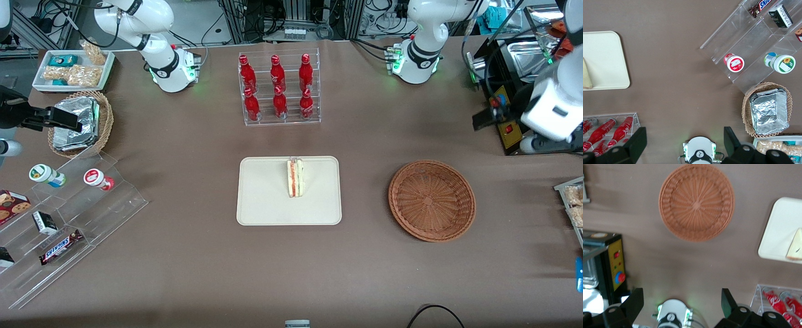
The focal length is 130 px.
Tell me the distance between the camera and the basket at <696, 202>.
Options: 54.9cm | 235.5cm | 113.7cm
54.9cm

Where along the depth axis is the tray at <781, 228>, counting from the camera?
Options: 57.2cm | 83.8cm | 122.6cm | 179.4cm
57.2cm

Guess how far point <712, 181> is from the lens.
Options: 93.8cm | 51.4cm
51.4cm

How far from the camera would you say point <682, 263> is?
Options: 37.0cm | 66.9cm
66.9cm

